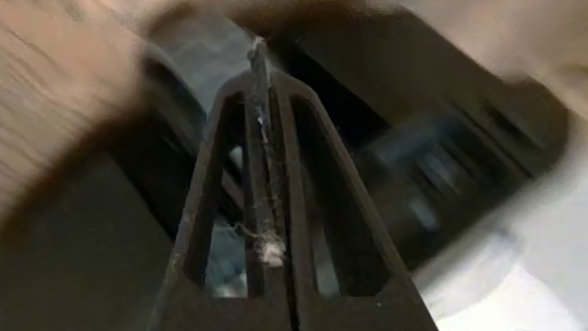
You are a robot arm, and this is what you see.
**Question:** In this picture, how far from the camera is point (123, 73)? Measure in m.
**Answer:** 0.514

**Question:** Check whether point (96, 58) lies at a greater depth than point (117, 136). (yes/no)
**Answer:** no

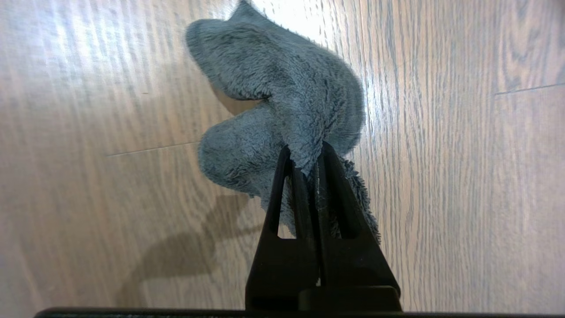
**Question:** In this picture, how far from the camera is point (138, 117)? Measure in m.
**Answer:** 0.265

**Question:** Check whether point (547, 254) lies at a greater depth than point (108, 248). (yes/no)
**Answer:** yes

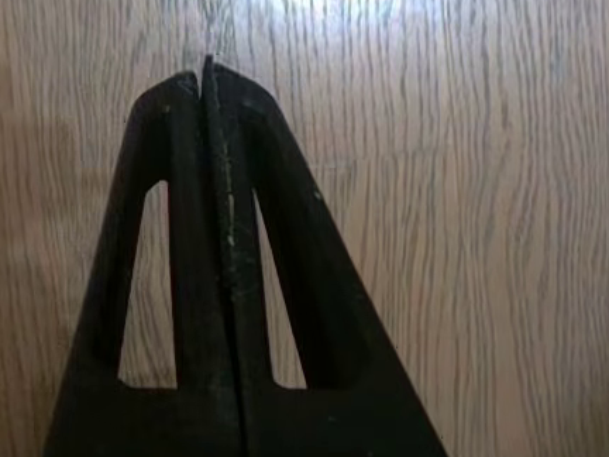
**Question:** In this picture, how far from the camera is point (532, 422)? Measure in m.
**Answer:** 0.641

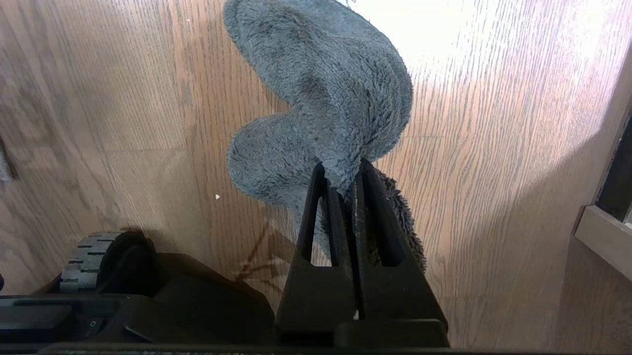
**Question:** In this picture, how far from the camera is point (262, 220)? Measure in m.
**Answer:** 0.516

